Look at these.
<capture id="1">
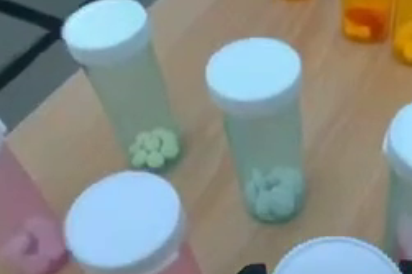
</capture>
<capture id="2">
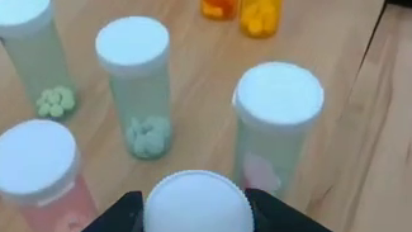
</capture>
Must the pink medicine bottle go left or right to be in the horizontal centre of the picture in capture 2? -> Right
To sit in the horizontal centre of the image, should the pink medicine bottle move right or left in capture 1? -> Right
